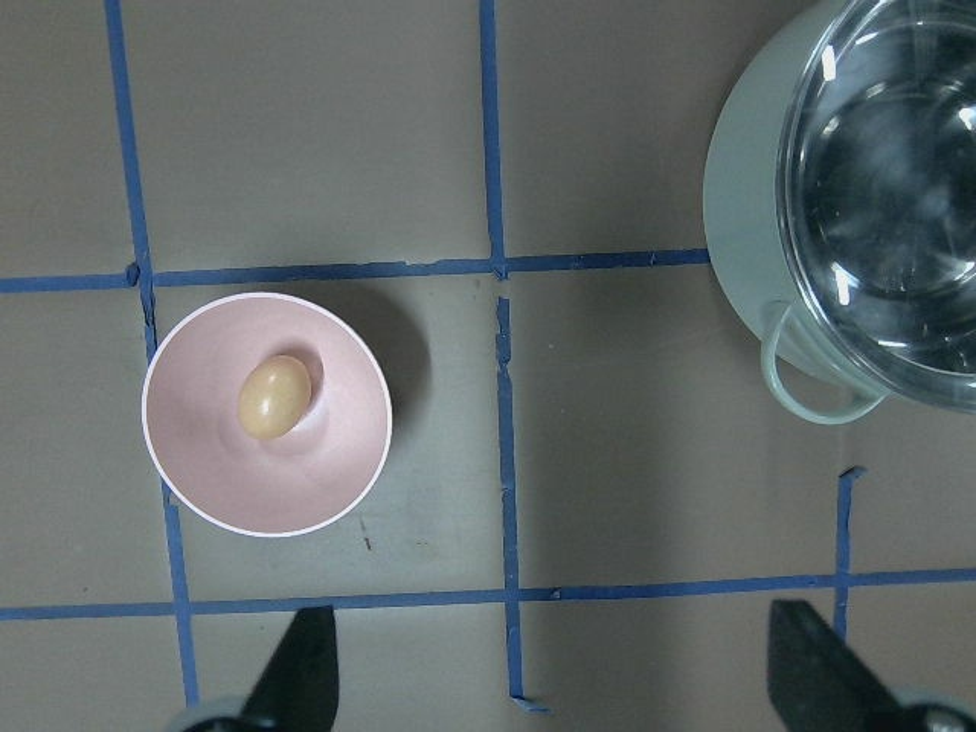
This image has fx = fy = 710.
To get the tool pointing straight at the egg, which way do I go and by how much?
Left by 0.151 meters / up by 0.010 meters.

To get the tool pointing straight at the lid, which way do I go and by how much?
Right by 0.217 meters / up by 0.136 meters.

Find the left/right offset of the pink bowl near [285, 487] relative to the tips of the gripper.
Left by 0.151 meters.

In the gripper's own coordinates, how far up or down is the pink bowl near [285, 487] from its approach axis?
Down by 0.056 meters.

